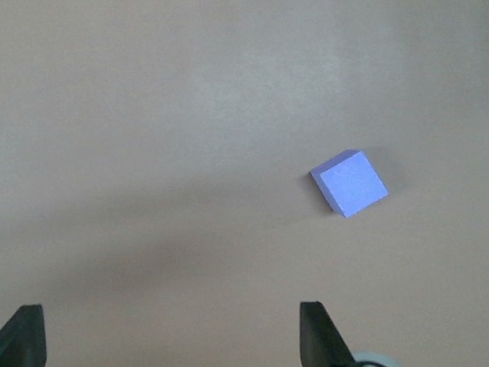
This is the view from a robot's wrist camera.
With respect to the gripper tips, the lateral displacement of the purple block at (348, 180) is 19 centimetres to the right.
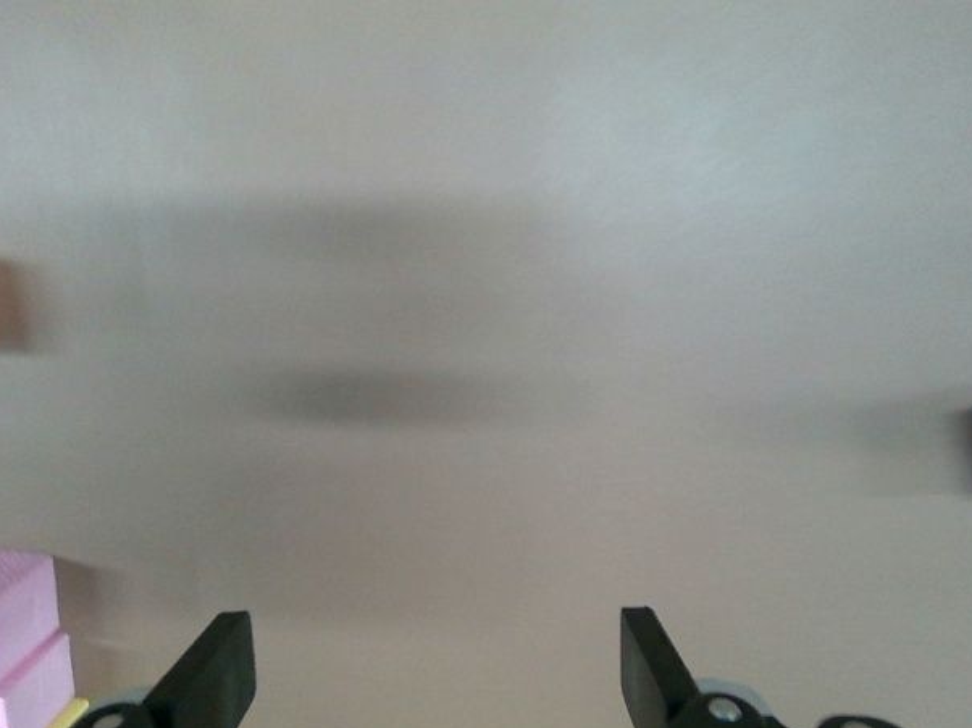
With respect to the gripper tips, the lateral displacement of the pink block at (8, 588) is 30 centimetres to the left.
